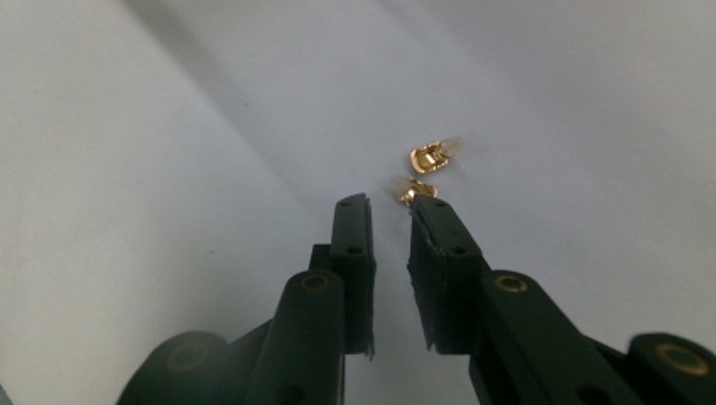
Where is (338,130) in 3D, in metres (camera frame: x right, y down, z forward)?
(-0.006, -0.026, 0.131)

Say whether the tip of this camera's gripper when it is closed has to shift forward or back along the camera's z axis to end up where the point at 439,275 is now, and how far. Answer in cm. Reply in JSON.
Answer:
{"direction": "back", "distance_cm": 3.5}

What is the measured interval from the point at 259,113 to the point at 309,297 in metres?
0.087

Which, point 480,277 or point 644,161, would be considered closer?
point 480,277

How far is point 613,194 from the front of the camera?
4.86 inches

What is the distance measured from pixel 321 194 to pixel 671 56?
12.8cm

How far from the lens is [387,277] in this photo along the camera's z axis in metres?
0.128

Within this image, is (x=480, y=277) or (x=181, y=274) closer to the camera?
(x=480, y=277)

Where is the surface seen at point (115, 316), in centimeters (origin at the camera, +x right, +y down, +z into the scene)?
(-9.0, 4.2, 13.6)

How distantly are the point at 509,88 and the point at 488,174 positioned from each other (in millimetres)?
31

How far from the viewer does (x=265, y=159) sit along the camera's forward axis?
0.437ft

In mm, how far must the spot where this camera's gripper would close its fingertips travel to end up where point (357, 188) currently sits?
24

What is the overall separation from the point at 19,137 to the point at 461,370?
187mm

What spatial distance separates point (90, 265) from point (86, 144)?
4.6cm

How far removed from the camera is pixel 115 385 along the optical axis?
0.135 m

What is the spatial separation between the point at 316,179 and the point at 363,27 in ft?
0.189

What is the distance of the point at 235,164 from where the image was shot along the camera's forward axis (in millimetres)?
134

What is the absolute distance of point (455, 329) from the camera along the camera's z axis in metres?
0.077

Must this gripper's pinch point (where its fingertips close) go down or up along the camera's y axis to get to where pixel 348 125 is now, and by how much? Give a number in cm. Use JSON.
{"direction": "up", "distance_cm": 3.6}

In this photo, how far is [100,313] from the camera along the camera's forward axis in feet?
0.446

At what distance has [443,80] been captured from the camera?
0.129m

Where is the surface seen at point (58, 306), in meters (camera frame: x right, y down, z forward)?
(-0.113, 0.039, 0.137)

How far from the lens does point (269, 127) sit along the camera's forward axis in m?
0.133

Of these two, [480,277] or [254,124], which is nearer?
[480,277]

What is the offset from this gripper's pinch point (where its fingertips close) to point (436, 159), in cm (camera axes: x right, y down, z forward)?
(1.8, -2.3, 1.2)
